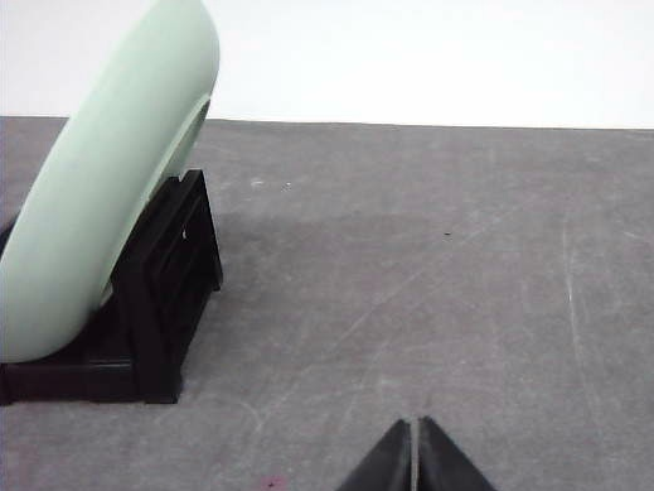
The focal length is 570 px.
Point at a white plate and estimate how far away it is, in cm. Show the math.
Position in the image: (129, 139)
Edges: (50, 150), (143, 206)
Span in the image = √((143 − 50)² + (206 − 150)²) = 109 px
True span ≈ 4.3 cm
Distance = focal length × true span / span in the image = 570 × 4.3 / 109 = 22.5 cm
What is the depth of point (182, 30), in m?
0.23
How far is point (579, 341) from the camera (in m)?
0.34
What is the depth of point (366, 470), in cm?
9.7
